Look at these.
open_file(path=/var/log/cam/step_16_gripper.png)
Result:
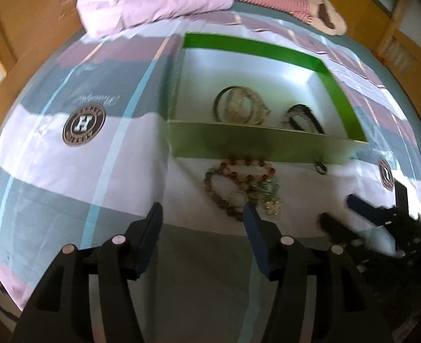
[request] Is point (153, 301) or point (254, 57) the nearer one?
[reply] Point (153, 301).
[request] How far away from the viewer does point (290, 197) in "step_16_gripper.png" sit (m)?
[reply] 0.217 m.
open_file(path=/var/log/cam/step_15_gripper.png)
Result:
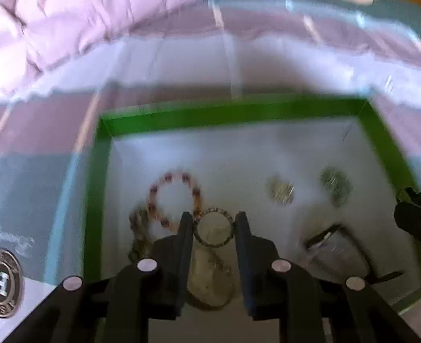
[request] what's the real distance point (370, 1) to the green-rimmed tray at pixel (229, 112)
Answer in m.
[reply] 0.873 m.
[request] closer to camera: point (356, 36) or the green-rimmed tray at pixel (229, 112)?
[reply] The green-rimmed tray at pixel (229, 112).
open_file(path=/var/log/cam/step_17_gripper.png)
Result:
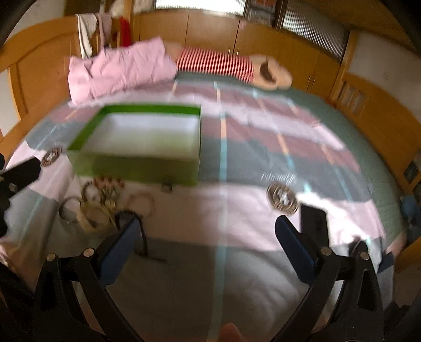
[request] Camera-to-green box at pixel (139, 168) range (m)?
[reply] 0.267 m.
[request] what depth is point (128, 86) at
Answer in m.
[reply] 0.582 m.
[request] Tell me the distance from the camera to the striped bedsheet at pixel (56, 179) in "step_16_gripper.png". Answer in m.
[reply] 0.184 m.
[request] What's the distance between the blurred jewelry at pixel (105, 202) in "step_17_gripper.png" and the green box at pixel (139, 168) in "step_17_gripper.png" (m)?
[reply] 0.092 m.
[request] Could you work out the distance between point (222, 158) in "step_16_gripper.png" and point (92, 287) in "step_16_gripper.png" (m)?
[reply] 0.229 m.
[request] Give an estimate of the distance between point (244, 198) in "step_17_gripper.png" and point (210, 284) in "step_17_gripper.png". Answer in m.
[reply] 0.171 m.
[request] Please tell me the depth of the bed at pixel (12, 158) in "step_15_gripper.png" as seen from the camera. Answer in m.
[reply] 0.262 m.
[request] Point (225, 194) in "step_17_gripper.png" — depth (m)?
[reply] 0.305 m.
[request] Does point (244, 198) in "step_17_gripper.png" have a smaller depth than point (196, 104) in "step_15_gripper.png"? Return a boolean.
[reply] False
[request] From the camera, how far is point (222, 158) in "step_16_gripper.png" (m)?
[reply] 0.223 m.
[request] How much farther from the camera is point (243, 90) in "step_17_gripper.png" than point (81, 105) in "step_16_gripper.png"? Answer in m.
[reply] 0.505 m.
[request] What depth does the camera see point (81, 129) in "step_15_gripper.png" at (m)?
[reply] 0.287 m.
